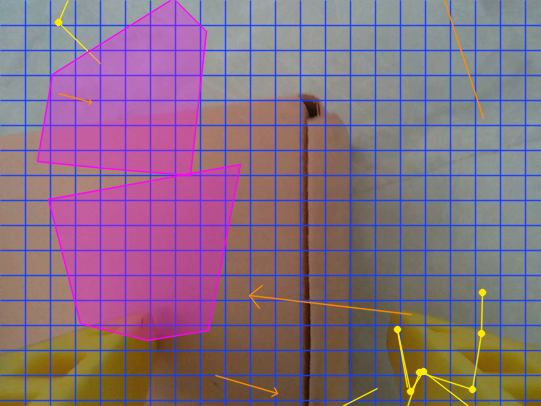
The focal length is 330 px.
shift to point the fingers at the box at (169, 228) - left: 3 centimeters, up: 2 centimeters
